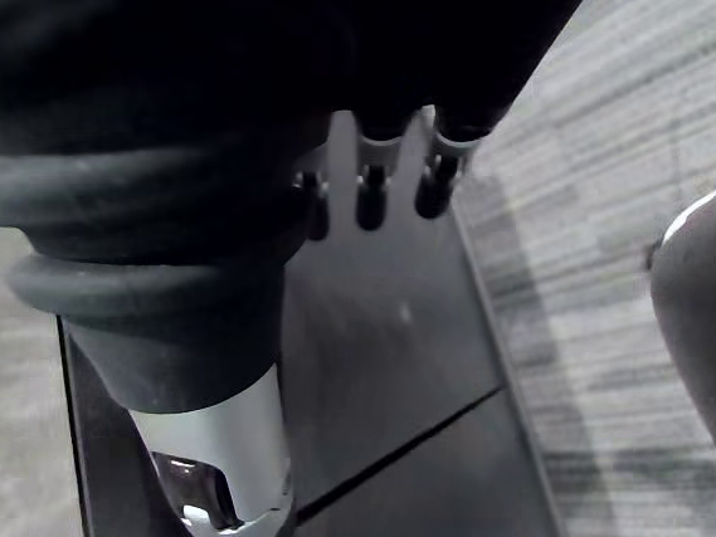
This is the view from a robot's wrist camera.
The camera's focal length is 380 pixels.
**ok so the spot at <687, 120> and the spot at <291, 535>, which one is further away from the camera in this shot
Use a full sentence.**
Of the spot at <687, 120> and the spot at <291, 535>, the more remote from the camera is the spot at <687, 120>.

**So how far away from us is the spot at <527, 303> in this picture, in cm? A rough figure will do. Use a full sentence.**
The estimated depth of the spot at <527, 303> from the camera is 62 cm.

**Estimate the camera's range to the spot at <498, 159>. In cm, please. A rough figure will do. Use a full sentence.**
In this image, the depth of the spot at <498, 159> is roughly 65 cm.

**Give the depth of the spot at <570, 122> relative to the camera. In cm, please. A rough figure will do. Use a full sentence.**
Seen from the camera, the spot at <570, 122> lies at a depth of 59 cm.

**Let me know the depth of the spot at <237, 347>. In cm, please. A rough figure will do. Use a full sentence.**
From the look of it, the spot at <237, 347> is 6 cm from the camera.

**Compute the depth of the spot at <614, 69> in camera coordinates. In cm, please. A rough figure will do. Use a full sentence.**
Measured from the camera, the spot at <614, 69> is 56 cm away.

